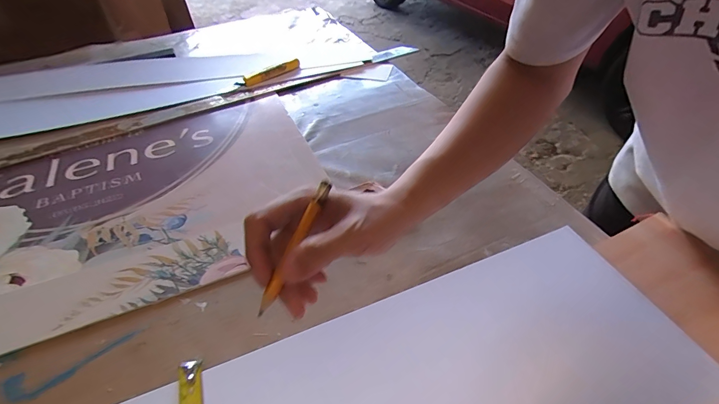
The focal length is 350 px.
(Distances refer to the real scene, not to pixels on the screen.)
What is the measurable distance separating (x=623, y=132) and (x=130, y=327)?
2054 mm

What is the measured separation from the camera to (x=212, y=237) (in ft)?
1.35

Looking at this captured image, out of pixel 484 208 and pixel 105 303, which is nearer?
pixel 105 303

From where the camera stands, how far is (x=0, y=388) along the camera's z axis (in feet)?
1.01

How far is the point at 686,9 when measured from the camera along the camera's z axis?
9.22 inches

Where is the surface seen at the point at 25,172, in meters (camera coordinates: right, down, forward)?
(-0.487, -0.043, 0.513)

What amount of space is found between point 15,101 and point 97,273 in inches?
20.93

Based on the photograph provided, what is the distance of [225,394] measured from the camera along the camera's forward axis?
0.29 meters

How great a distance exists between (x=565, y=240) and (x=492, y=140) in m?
0.15

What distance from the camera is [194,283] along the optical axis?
0.38 m

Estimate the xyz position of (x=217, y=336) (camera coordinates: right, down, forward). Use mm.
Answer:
(-136, 129, 338)

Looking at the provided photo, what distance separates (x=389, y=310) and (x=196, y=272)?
0.21 m

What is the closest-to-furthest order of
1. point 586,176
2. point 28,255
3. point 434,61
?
point 28,255 → point 586,176 → point 434,61

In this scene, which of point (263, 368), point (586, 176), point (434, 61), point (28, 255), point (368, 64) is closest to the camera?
point (263, 368)

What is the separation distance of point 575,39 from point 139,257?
1.632ft

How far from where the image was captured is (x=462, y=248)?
407 mm

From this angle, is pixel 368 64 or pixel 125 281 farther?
pixel 368 64

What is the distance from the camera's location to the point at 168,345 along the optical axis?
1.096 ft

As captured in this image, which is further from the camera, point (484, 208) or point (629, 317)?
point (484, 208)

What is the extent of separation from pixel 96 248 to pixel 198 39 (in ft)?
2.00

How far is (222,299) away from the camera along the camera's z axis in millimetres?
364

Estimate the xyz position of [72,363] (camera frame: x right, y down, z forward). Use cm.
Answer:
(-26.3, 14.8, 32.3)

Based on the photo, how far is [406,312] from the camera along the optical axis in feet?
1.14
